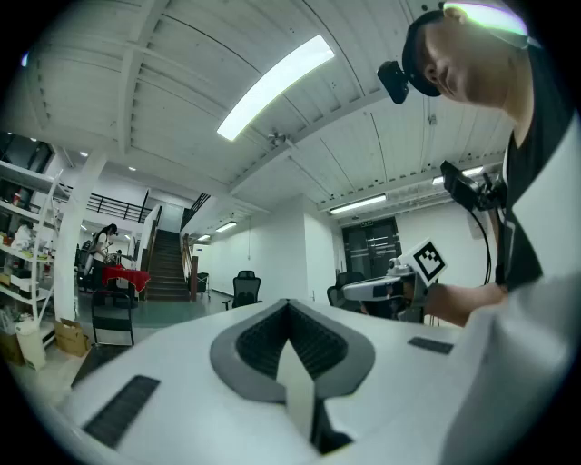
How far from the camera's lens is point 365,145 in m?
1.68

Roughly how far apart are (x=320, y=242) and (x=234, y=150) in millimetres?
2555

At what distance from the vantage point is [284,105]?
1183 millimetres

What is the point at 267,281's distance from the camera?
124.22 inches

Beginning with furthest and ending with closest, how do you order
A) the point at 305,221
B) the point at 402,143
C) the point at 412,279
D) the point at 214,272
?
the point at 214,272
the point at 305,221
the point at 402,143
the point at 412,279

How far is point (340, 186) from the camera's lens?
2.74m

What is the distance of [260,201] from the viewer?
3.23 metres

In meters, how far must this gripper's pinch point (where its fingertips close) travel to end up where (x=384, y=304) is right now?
0.20

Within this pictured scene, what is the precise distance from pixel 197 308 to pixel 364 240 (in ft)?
17.25

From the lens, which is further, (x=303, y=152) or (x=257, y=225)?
(x=257, y=225)

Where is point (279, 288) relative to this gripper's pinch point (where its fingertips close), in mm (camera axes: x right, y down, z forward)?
(-221, 1157, 2774)

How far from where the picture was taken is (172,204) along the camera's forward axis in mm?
7008

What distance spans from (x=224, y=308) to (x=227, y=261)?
194.3cm

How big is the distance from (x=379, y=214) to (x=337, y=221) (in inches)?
55.56

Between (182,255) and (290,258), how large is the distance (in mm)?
4526

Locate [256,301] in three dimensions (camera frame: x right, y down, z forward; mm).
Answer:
(-575, 1204, 2256)

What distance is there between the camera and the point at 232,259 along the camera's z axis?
14.235 ft

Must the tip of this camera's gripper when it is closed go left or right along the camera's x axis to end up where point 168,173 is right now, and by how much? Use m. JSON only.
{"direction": "left", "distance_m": 1.993}

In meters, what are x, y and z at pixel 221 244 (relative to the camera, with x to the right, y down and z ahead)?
(-2.625, 0.449, 5.063)

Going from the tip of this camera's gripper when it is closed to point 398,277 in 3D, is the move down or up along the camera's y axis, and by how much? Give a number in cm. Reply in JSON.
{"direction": "down", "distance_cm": 2.3}

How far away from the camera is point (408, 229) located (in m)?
3.48

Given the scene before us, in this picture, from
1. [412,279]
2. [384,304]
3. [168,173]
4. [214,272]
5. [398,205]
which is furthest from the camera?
[214,272]

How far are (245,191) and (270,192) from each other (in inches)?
21.82

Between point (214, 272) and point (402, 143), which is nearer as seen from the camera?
point (402, 143)

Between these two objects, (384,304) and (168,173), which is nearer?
(384,304)

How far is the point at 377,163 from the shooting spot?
6.540ft

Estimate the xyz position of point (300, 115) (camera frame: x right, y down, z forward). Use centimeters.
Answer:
(12.9, -136.5, 130.1)
